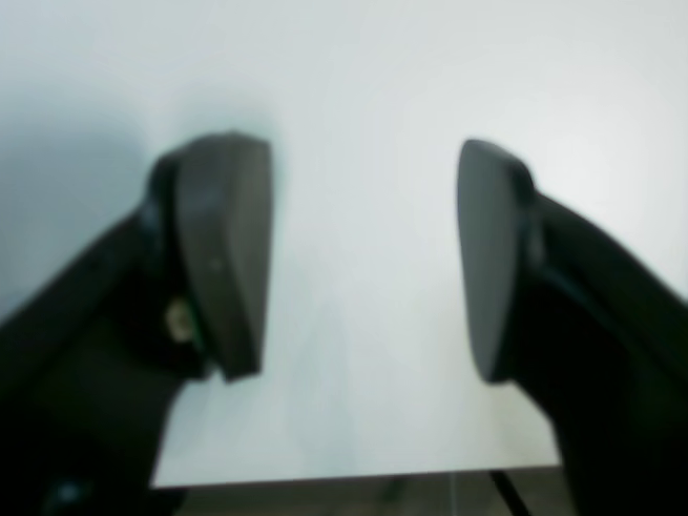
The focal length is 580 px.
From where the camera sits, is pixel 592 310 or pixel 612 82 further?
pixel 612 82

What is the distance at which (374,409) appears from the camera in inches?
7.56

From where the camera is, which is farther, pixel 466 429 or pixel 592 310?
pixel 466 429

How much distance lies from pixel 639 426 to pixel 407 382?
0.419ft

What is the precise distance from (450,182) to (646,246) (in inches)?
2.77

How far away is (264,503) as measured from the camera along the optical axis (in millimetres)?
933

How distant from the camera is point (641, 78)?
17.7 centimetres

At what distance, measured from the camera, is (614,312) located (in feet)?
0.22

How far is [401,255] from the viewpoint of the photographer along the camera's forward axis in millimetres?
183

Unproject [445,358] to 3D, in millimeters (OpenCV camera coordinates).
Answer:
(34, 33, 190)

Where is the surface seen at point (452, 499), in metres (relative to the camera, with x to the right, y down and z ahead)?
(0.177, 0.391, 0.956)

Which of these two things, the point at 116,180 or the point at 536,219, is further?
the point at 116,180

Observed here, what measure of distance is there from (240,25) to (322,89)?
0.03m

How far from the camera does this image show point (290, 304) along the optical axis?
18.4cm

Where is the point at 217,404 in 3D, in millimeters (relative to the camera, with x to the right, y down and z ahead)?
(-40, 46, 188)

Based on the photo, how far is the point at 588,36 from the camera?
0.17 metres

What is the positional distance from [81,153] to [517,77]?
0.13 metres

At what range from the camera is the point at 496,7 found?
17.0 centimetres

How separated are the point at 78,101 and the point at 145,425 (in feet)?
0.39

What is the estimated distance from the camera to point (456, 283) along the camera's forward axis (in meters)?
0.19

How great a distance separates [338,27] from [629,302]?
0.13m
